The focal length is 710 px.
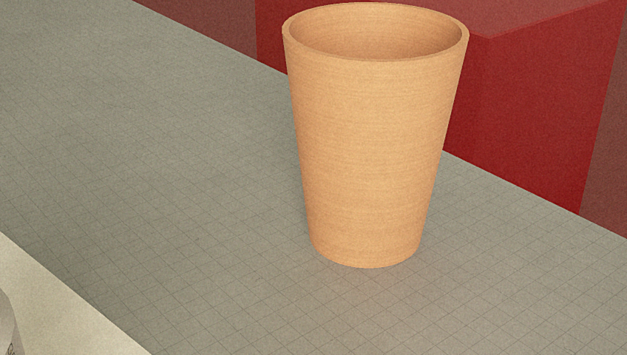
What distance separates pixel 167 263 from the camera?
1.113 feet

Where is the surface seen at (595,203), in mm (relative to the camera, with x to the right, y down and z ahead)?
(756, 70, 1898)

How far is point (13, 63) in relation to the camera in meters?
0.567

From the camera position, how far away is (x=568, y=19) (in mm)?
1402

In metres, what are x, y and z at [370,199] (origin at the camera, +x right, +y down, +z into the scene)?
(0.025, 0.010, 0.312)

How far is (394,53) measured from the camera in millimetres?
347

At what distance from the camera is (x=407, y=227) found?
32.9 cm

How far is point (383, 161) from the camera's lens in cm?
30.0

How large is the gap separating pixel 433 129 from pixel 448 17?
57mm

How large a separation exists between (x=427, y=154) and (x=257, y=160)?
0.479 feet

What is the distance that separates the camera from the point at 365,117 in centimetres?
28.8

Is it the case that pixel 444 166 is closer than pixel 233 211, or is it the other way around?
pixel 233 211

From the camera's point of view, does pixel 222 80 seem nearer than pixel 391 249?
No

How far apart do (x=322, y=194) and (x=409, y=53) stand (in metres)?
0.083

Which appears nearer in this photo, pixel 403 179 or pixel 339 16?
pixel 403 179

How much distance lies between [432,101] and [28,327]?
0.194 m

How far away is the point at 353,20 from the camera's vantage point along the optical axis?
0.342 meters
